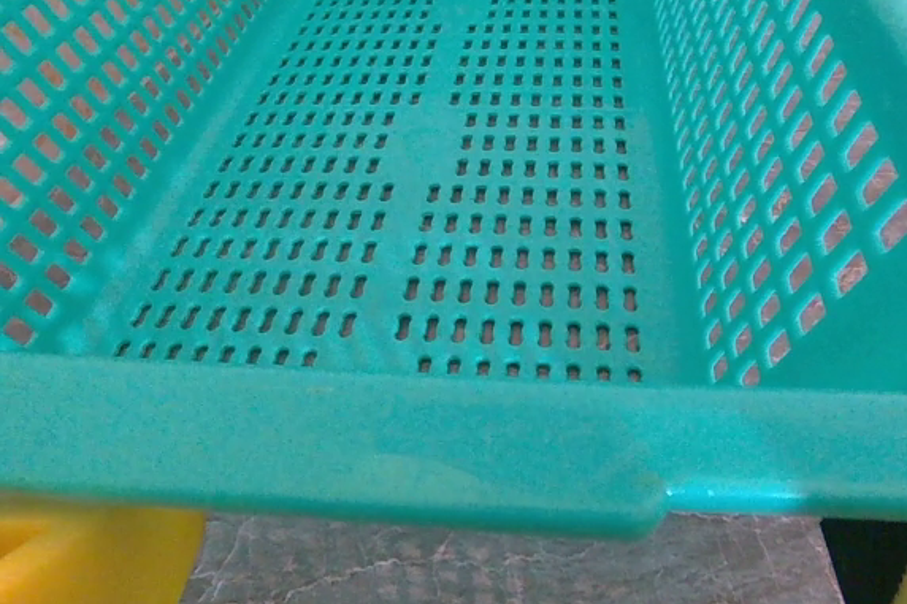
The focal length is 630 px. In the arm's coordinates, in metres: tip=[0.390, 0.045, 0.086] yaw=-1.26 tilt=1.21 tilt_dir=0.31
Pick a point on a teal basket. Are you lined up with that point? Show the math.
Teal basket: pixel (476, 447)
Going straight down, the gripper lands at: (514, 602)
Offset right in the picture ≈ -0.003 m
Offset up in the picture ≈ -0.012 m (as if seen from straight overhead; perspective puts the point's pixel above the landing spot)
Picture right, in the arm's axes = (cos(yaw), sin(yaw)) = (cos(-1.26), sin(-1.26)) = (0.306, -0.952)
Picture up, in the arm's axes = (-sin(yaw), cos(yaw)) = (0.952, 0.306)
Move = offset right * picture right + offset up * picture up = -0.003 * (0.306, -0.952) + (-0.012) * (0.952, 0.306) = (-0.012, -0.001) m
Goal = tip + move = (0.390, 0.045) + (-0.012, -0.001) = (0.378, 0.044) m
Length of the move = sqrt((-0.012)^2 + (-0.001)^2) = 0.012 m
Lined up (within 0.02 m)? 0.012 < 0.02, so yes
